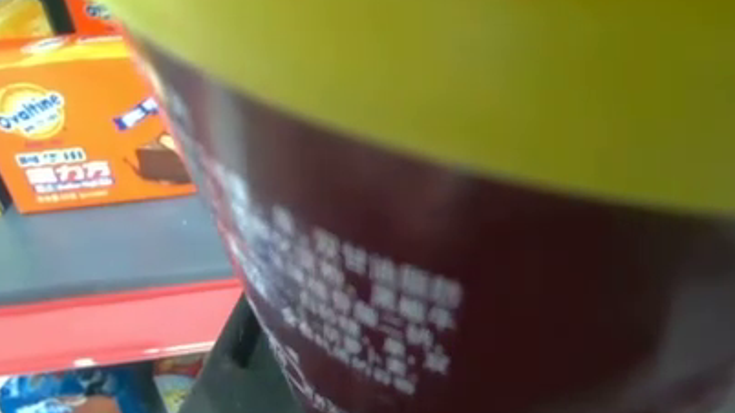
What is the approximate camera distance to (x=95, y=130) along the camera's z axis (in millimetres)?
355

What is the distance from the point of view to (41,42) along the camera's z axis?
346 mm

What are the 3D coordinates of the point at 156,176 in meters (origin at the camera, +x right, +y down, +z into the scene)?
(-0.132, -0.018, 0.380)

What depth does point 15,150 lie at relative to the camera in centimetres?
35.4

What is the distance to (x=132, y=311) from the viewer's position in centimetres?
33.5

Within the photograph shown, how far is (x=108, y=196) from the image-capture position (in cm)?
38.2

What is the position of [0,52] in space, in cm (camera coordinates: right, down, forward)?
(-20.2, -8.5, 34.0)

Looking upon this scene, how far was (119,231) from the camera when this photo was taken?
367 millimetres

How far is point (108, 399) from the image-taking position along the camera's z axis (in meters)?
0.614

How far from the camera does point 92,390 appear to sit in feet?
1.996

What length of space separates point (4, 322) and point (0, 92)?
0.409 feet

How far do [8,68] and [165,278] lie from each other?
13.9 cm

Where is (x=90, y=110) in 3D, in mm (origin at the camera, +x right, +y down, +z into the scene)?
(-157, -54, 348)

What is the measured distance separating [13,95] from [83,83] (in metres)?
0.037

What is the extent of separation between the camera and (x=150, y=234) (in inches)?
14.36

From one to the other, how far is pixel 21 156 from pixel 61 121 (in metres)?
0.034

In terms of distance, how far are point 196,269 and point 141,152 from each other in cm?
8.4

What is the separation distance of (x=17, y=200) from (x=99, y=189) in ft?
0.158
